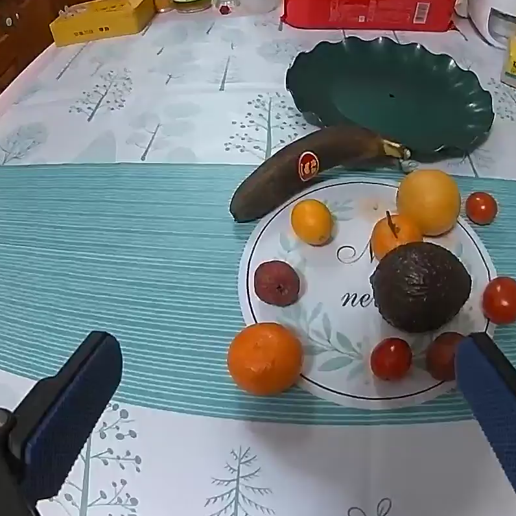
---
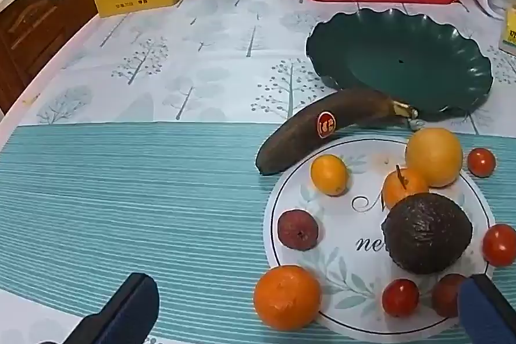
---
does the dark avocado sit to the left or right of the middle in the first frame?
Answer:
right
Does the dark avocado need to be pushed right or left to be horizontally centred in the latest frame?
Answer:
left
